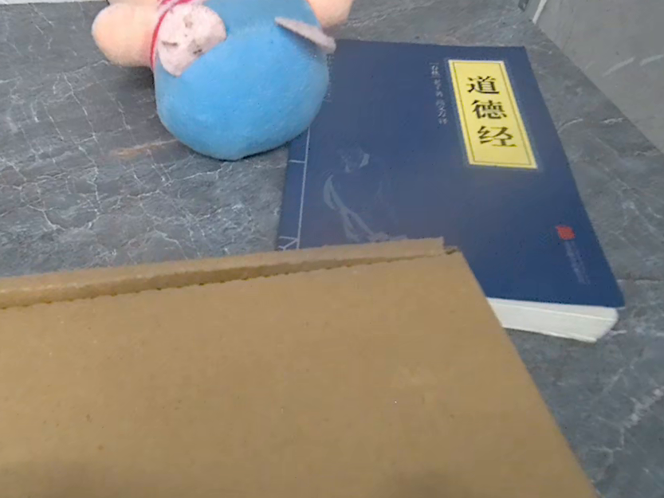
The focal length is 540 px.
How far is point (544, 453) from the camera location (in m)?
0.14

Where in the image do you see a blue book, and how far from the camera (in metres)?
(442,170), 0.271 metres

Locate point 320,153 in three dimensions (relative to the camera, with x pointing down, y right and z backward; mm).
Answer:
(-44, -9, -269)

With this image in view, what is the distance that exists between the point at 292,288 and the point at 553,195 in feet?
0.51

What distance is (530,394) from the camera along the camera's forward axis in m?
0.15

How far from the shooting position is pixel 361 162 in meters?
0.27

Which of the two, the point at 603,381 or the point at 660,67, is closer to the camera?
the point at 603,381

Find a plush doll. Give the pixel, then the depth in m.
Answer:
[226, 38], 0.221 m

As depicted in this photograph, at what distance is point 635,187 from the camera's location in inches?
12.08

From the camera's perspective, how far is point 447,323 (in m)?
0.16

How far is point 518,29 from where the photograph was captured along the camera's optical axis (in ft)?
1.33

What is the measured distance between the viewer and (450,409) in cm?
14.4

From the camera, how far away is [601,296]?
0.23 metres

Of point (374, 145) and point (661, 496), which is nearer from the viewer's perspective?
point (661, 496)

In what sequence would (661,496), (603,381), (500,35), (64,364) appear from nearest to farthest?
1. (64,364)
2. (661,496)
3. (603,381)
4. (500,35)

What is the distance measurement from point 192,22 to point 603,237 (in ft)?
0.67

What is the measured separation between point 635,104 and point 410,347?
1.111ft

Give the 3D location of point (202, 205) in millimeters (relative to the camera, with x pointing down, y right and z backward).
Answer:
(-19, -63, -247)
